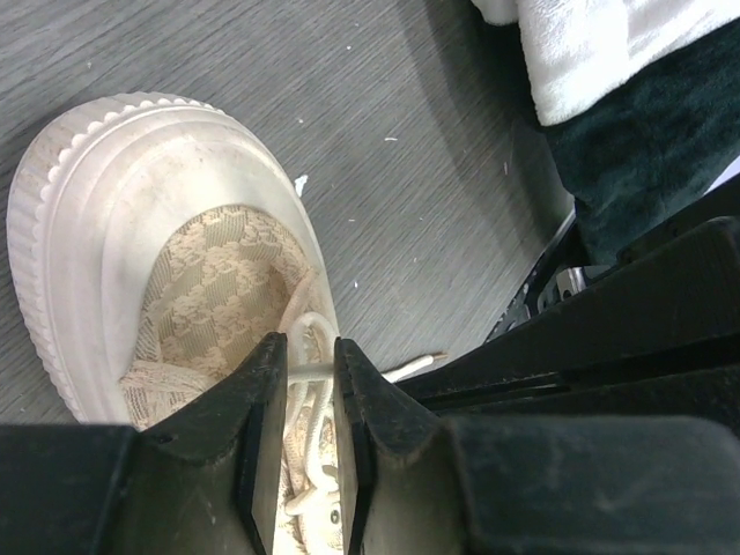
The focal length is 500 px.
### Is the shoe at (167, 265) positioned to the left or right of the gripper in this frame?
left

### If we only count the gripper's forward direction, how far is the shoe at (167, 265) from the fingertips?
around 0.5 cm

